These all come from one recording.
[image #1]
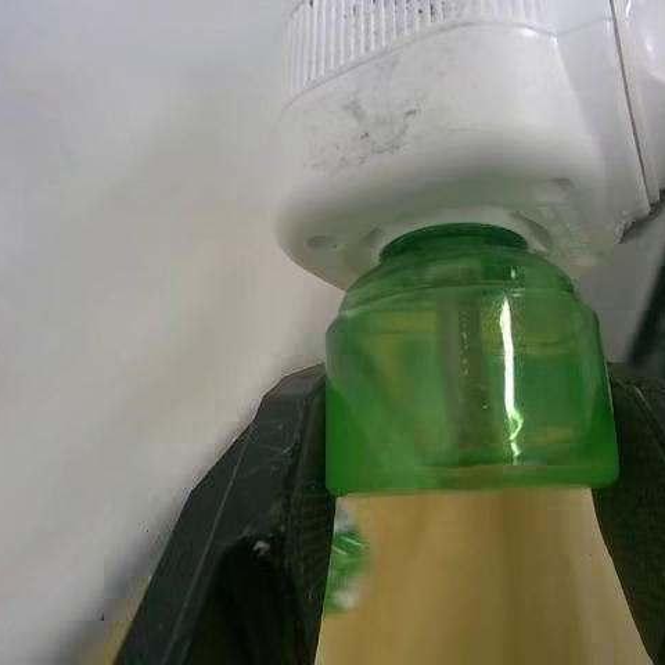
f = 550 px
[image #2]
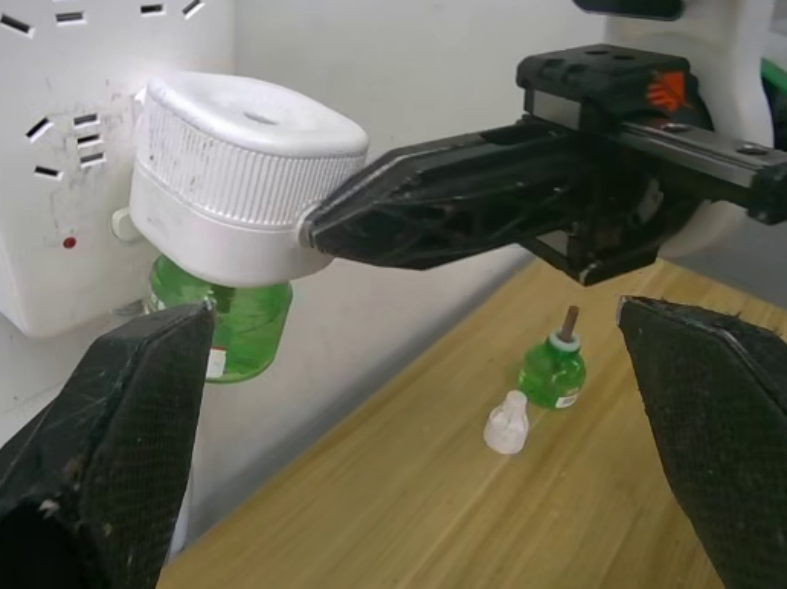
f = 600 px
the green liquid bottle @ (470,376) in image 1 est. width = 3.8 cm
